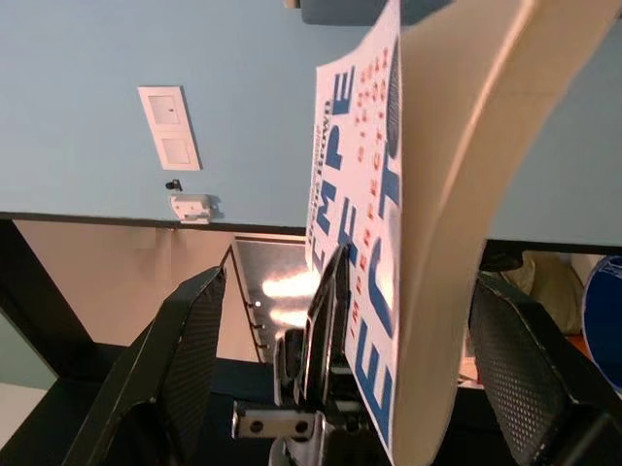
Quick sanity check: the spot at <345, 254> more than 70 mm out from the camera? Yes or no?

yes

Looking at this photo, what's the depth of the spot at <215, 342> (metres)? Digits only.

0.096

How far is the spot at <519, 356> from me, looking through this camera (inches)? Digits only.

3.2

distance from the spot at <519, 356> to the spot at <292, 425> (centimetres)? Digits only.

10.5

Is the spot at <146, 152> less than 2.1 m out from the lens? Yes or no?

yes

